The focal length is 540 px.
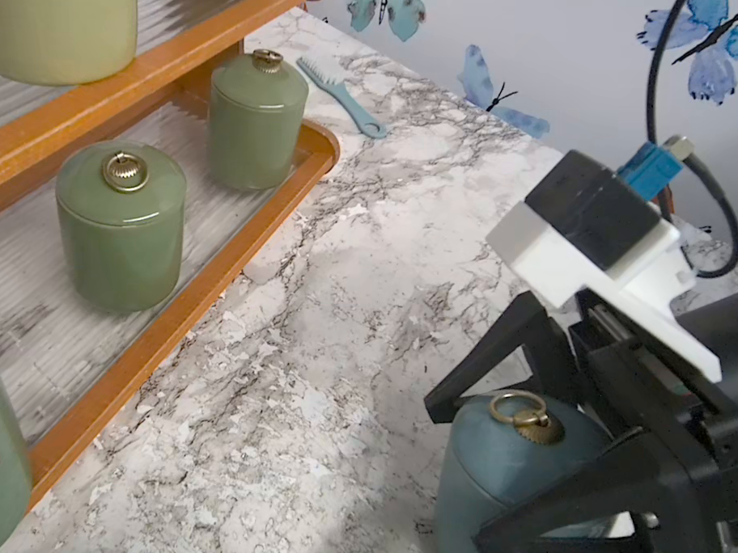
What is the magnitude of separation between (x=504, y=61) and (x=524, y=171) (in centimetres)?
19.0

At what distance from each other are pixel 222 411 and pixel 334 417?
0.07m

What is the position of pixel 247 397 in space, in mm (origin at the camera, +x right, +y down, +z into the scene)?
(-77, 71, 333)

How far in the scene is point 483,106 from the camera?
2.603 ft

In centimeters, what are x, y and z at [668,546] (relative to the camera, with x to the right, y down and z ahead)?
(10.1, 8.9, 22.0)

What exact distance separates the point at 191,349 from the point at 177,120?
0.25 metres

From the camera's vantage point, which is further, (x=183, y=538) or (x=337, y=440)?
(x=337, y=440)

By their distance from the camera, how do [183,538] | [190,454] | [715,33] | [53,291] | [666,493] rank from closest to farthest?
[666,493], [183,538], [190,454], [53,291], [715,33]

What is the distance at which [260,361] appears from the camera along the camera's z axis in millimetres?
355

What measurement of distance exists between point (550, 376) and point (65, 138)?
251mm

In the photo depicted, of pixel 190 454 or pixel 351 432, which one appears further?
pixel 351 432

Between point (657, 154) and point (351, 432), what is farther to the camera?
point (351, 432)

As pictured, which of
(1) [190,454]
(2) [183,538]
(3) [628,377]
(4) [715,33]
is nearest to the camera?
(3) [628,377]

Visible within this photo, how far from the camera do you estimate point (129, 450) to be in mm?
282

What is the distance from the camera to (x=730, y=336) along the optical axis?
252 mm

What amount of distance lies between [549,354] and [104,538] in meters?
0.24

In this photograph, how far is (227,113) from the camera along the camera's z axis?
1.250 ft

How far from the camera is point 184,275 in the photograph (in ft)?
1.23

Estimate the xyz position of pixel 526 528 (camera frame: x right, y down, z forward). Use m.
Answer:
(0.057, 0.091, 0.229)

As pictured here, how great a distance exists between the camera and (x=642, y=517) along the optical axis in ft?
0.73

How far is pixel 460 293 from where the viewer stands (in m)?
0.47

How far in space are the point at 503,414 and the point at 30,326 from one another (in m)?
0.27

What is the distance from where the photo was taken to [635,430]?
0.23 metres
